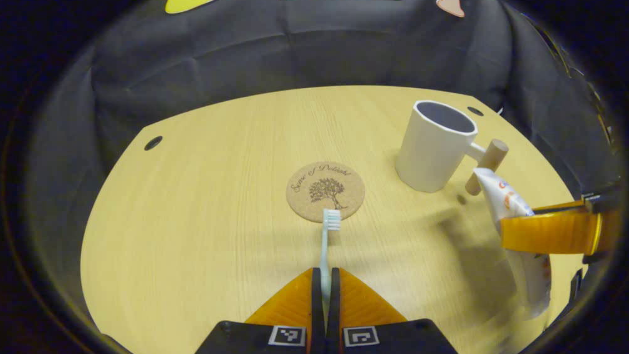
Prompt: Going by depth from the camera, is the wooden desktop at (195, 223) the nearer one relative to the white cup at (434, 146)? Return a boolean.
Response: false

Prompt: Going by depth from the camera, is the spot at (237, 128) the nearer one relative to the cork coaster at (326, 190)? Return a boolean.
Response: false

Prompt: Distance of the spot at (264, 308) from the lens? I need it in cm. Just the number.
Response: 7.9

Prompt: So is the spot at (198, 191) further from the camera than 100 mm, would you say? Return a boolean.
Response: true

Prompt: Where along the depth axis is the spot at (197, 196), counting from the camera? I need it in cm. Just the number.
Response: 26.1

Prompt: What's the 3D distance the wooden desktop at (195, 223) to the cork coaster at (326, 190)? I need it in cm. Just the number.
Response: 18.4

